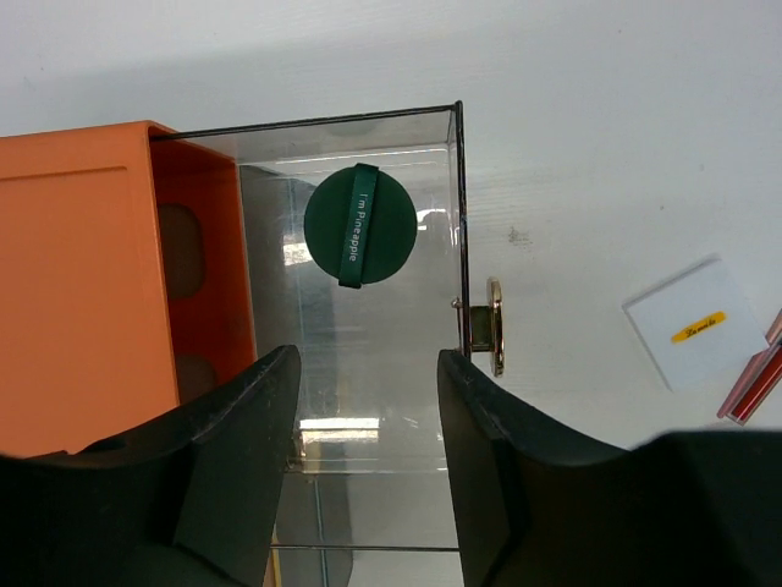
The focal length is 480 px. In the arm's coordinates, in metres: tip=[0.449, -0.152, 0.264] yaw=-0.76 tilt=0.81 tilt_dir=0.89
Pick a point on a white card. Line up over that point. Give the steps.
White card: at (697, 327)
Going straight down, the gripper lands at: (407, 299)
Gap right in the picture ≈ 0.217 m
Gap up in the picture ≈ -0.018 m
Picture right, in the arm's axes = (cos(yaw), sin(yaw)) = (cos(-0.76), sin(-0.76)) = (0.725, -0.689)
Picture up, in the arm's axes = (-sin(yaw), cos(yaw)) = (0.689, 0.725)
Move = gap right · picture right + gap up · picture up = 0.217 · (0.725, -0.689) + (-0.018) · (0.689, 0.725) = (0.145, -0.163) m
Target = tip + move = (0.449, -0.152) + (0.145, -0.163) = (0.594, -0.315) m
Length of the move = √(0.145² + (-0.163)²) = 0.218 m
Lined up before the move (within 0.02 m)? 0.218 ≥ 0.02, so no
